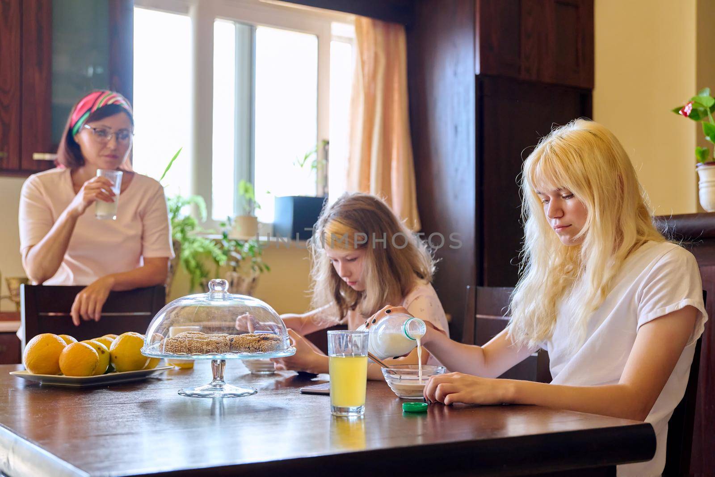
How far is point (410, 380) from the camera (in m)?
1.217
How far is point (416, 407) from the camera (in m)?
1.068
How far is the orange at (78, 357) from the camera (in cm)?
138.0
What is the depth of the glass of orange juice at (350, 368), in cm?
105.0
